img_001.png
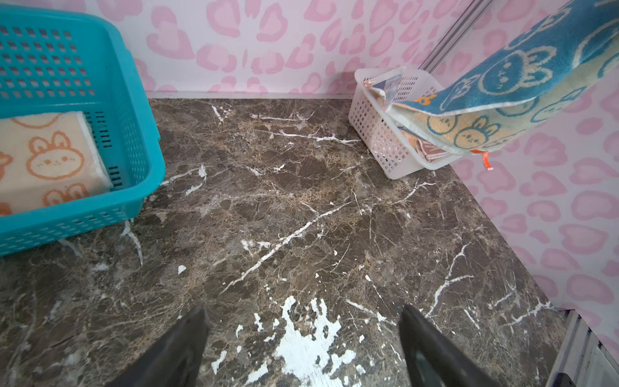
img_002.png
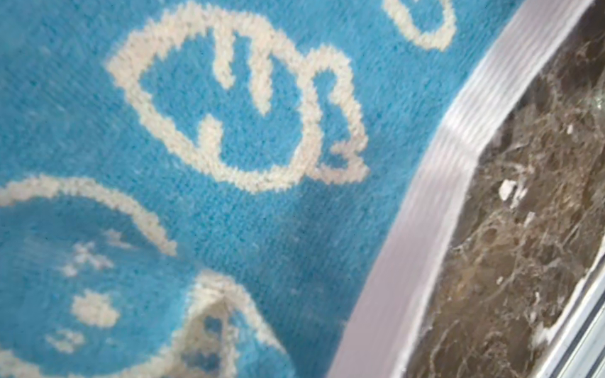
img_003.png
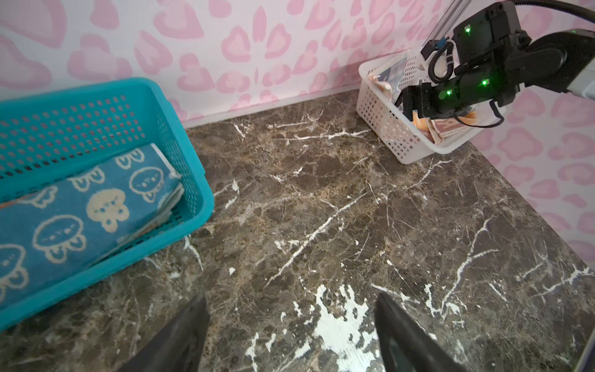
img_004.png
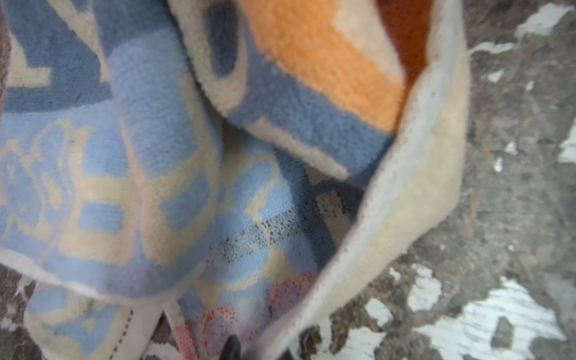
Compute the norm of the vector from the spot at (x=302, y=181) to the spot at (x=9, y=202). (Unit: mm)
134 millimetres
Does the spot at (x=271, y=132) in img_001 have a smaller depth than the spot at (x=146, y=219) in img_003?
No
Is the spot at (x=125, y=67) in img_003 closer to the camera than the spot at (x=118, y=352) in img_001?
No
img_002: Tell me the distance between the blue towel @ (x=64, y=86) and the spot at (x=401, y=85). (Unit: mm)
82 millimetres
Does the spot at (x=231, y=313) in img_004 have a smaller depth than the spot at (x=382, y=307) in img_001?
Yes
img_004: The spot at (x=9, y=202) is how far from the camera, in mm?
104 millimetres
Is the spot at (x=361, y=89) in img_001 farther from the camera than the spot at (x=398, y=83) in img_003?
No
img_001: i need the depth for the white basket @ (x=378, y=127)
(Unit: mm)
470 millimetres
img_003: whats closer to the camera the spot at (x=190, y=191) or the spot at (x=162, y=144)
The spot at (x=190, y=191)
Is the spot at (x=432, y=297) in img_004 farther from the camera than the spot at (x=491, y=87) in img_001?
No
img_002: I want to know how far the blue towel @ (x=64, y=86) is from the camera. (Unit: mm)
92 millimetres
